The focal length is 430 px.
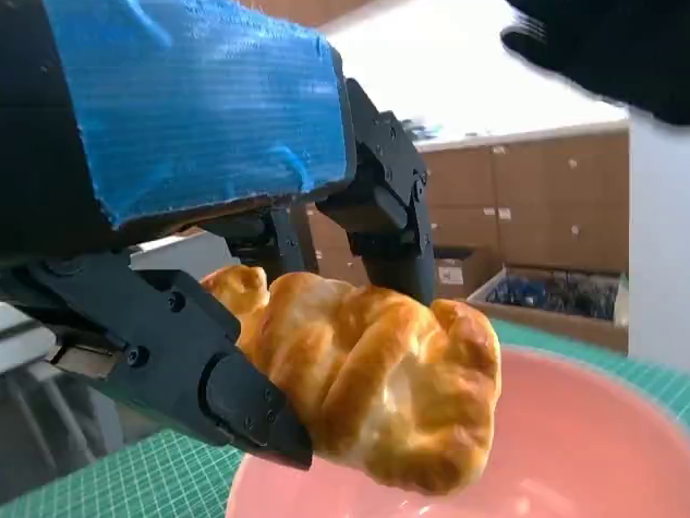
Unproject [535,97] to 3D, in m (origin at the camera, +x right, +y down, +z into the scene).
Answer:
(0.934, -0.790, 2.086)

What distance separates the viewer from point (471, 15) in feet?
7.07

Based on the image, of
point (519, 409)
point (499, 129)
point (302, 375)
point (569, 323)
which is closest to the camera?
point (302, 375)

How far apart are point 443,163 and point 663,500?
6.970ft

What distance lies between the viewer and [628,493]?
7.81 inches

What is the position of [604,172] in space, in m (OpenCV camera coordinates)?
(1.052, -0.349, 1.723)

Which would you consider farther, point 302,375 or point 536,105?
point 536,105

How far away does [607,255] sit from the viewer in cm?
182.6

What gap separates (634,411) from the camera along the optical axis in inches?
7.96

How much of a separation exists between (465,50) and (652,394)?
2.28 m

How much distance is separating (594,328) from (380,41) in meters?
1.96

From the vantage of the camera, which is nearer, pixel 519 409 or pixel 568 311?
pixel 519 409

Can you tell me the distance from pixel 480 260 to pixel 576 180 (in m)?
0.56

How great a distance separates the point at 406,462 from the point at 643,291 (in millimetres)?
1127

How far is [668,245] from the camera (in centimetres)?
94.3

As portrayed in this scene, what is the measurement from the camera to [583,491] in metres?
0.22

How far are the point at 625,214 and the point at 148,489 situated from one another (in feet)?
6.35

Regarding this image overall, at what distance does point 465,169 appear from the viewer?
6.942ft

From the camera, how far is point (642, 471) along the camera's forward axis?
0.20 metres

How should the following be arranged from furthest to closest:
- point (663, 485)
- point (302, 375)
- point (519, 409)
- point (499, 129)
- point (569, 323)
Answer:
point (499, 129) → point (569, 323) → point (519, 409) → point (663, 485) → point (302, 375)

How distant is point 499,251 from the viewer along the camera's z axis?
2136mm

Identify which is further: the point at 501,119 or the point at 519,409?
the point at 501,119

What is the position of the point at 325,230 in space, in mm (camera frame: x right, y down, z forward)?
(-129, -185, 2820)
